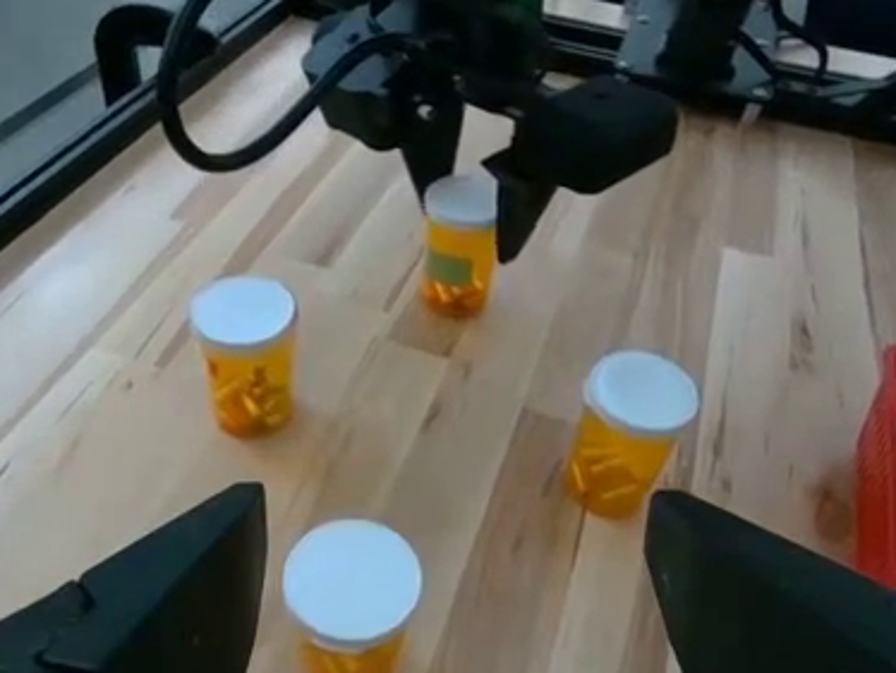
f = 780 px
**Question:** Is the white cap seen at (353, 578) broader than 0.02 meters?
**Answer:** yes

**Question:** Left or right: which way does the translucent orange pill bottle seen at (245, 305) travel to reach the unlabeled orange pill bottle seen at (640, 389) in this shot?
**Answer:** right

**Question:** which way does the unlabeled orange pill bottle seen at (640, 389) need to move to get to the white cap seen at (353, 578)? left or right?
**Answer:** left

